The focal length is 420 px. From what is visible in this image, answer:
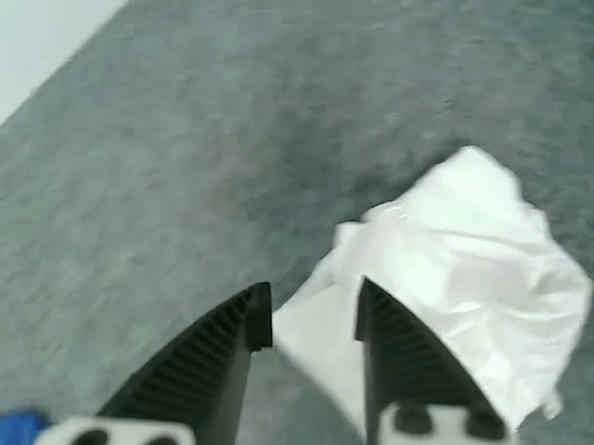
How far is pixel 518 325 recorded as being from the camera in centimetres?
24.5

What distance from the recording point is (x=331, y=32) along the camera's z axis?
12.64 inches

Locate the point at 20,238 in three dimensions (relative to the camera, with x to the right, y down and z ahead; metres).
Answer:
(-0.208, 0.012, 0.318)

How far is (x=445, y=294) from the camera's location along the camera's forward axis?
0.850ft

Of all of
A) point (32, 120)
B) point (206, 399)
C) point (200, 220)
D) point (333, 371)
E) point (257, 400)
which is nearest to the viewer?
point (206, 399)

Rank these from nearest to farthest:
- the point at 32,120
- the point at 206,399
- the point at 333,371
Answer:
the point at 206,399, the point at 333,371, the point at 32,120

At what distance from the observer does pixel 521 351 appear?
24.5 centimetres

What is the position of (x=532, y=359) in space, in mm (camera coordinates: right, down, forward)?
(137, 79, 244)

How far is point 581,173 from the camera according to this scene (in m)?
0.275

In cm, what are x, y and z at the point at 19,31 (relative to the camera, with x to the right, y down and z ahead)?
(-20.6, -14.3, 31.0)

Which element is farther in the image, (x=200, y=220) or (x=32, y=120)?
(x=32, y=120)

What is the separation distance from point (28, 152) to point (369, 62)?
0.275 meters

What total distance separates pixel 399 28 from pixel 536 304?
0.215 metres

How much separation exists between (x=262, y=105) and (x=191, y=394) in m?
0.261

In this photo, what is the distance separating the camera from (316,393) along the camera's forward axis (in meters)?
0.268

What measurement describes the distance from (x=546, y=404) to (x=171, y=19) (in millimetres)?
383

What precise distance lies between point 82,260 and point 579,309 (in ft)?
1.068

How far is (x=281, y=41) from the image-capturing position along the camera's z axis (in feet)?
1.066

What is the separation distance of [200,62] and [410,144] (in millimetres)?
174

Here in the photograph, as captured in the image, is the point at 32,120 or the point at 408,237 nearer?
the point at 408,237

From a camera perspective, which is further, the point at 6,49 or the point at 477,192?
the point at 6,49

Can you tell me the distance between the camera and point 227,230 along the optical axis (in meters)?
0.298

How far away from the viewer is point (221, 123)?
0.317 metres
